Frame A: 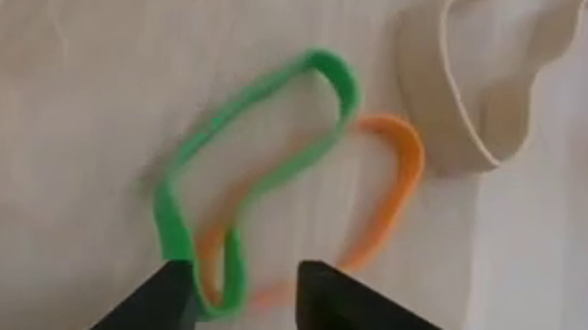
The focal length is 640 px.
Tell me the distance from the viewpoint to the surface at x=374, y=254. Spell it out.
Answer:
Six inches.
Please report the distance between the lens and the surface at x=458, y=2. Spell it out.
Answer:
Eight inches.
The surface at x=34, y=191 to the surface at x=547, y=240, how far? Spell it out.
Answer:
Seven inches.
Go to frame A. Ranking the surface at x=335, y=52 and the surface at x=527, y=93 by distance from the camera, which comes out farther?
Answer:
The surface at x=527, y=93.
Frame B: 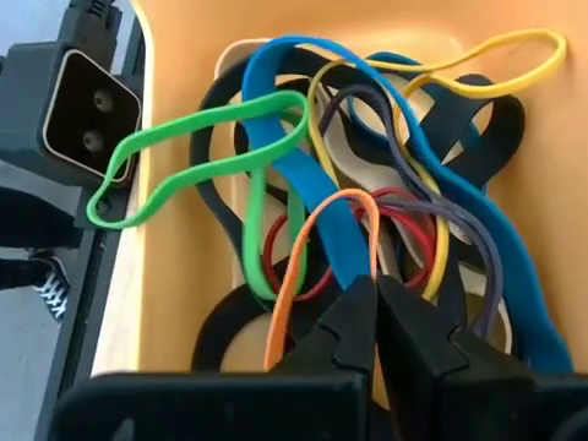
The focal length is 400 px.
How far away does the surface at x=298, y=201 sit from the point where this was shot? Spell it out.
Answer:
Five inches.
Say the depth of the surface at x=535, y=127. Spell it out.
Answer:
Five inches.
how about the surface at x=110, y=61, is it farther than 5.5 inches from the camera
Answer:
Yes.
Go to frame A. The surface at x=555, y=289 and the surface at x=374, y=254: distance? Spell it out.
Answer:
Three inches.
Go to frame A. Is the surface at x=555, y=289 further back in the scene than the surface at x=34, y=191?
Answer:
Yes.
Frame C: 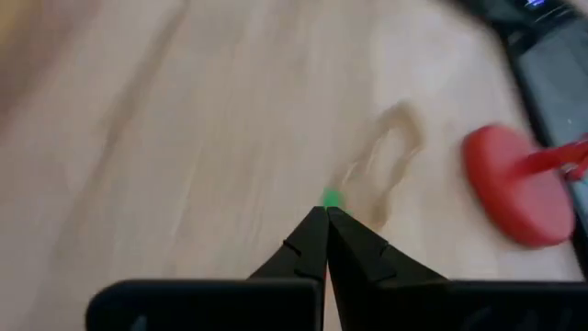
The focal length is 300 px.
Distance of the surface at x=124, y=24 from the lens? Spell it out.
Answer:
Eight inches.
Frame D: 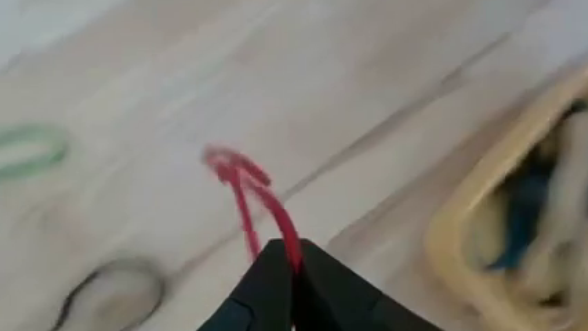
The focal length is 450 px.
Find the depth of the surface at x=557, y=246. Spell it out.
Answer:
Thirteen inches.
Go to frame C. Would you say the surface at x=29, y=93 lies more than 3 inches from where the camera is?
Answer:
Yes.
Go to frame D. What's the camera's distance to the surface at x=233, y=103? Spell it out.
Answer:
Thirteen inches.
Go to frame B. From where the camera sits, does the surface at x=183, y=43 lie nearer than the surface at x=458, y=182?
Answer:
No.
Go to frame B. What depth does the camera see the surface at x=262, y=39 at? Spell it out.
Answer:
Seven inches.
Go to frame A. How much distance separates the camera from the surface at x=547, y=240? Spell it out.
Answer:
Nine inches.
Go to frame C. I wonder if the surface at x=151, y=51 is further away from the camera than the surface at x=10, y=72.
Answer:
Yes.
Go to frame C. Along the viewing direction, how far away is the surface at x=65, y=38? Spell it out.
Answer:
Seven inches.
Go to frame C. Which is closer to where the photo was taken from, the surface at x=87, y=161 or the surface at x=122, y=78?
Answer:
The surface at x=87, y=161.
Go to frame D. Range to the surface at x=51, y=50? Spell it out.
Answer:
Twelve inches.
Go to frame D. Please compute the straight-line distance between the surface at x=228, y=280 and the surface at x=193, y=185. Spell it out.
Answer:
Three inches.
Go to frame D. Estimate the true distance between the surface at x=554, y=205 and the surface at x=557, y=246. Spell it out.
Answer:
One inch.
